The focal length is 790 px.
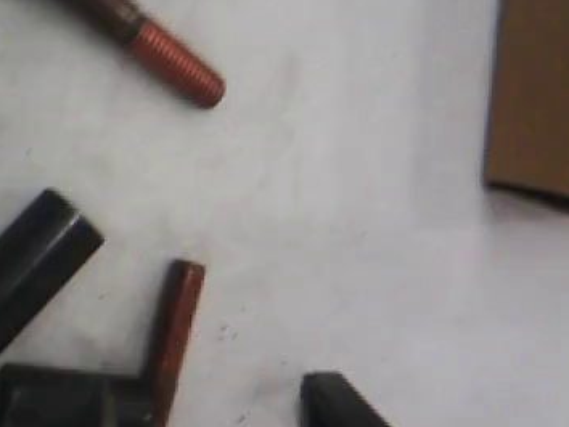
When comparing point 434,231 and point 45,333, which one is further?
point 434,231

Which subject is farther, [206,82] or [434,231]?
[434,231]

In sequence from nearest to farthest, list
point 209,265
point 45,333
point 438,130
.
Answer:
point 45,333
point 209,265
point 438,130

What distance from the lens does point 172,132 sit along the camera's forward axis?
19.0cm

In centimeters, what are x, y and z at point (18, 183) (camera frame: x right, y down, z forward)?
(-5.9, -0.7, 17.2)

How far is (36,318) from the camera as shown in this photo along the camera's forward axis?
17.9cm

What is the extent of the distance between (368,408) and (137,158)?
101 millimetres

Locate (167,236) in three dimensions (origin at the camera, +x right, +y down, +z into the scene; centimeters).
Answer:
(-2.9, 0.6, 19.4)

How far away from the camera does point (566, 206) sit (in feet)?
0.78

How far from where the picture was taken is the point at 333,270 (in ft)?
0.74

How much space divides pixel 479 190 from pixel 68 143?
131 mm

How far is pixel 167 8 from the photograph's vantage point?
0.18 m

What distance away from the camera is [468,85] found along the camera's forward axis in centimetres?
24.0

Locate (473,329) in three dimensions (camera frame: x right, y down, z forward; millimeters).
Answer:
(59, 37, 260)

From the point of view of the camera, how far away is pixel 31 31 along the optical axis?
16.8 cm

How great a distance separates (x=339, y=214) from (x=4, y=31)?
4.04 inches

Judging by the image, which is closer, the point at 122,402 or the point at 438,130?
the point at 122,402

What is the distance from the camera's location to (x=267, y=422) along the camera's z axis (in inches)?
8.72

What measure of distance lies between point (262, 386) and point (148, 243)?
55 millimetres

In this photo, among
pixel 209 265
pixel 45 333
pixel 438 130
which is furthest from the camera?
pixel 438 130

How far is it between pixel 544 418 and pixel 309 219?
12.9 cm

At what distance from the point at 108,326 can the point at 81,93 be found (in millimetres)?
57

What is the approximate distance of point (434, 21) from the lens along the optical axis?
0.750 ft
